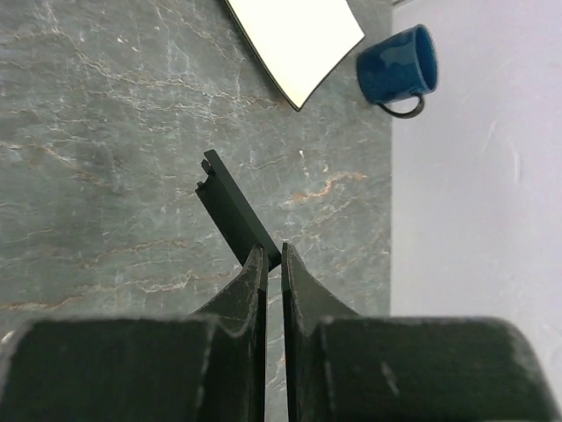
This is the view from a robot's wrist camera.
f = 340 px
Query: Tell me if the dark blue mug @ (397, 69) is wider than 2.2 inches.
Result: Yep.
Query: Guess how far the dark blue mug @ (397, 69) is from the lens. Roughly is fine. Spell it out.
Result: Eighteen inches.
